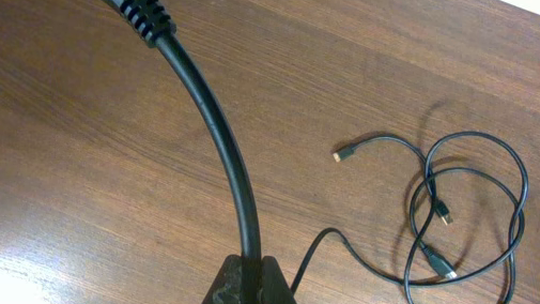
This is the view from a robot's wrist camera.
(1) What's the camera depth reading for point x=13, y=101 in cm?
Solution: Estimated at 46.9 centimetres.
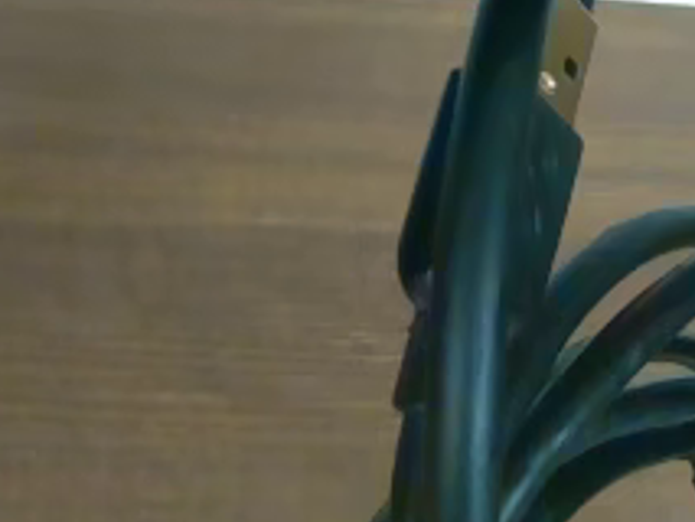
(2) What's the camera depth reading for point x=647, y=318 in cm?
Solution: Estimated at 10.8 centimetres.
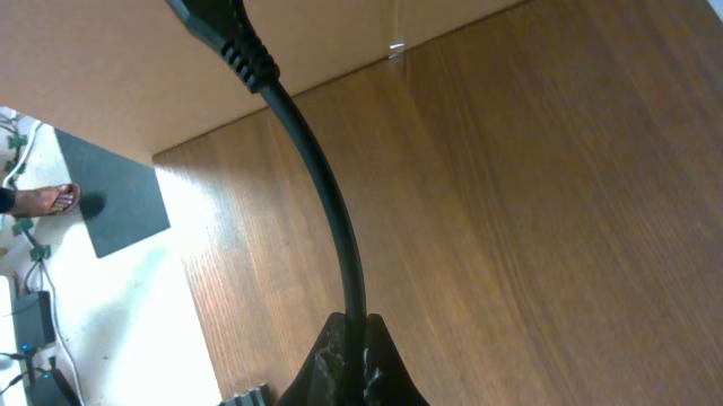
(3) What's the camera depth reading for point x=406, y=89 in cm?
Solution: Estimated at 51.9 centimetres.
